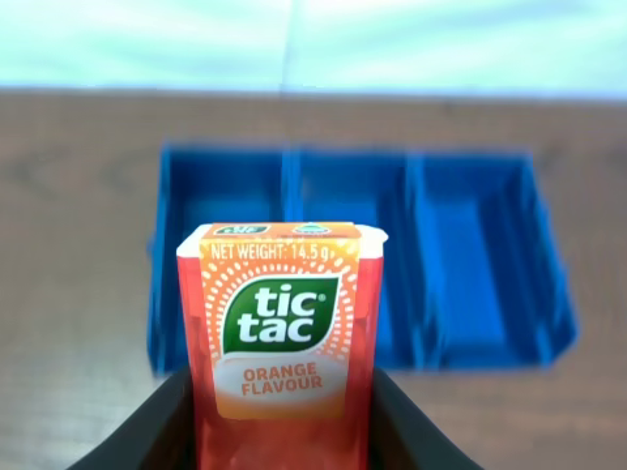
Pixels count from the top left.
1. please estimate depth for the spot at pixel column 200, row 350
72 millimeters
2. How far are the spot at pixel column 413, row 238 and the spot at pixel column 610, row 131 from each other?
352 millimeters
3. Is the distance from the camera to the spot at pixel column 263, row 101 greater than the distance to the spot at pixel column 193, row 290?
Yes
